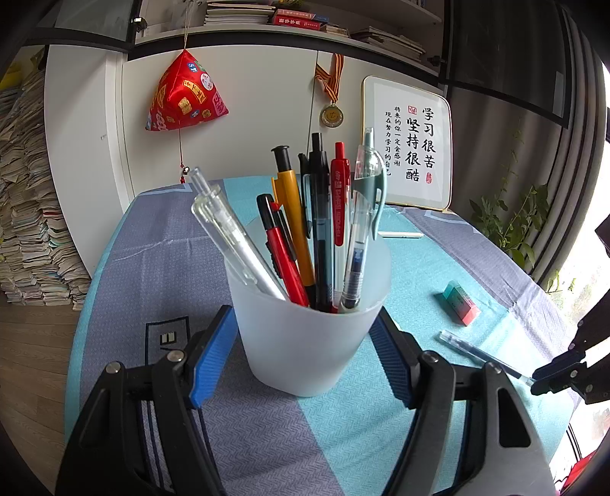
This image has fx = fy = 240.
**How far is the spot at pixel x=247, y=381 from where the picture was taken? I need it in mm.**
134

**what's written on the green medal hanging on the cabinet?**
the medal is gold, not green

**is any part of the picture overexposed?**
yes, the right edge by the curtain is blown out to bright white.

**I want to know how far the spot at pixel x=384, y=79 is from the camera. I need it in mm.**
333

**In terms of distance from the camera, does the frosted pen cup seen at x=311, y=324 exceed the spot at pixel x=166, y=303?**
no

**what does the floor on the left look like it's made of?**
wood or wood-look planks

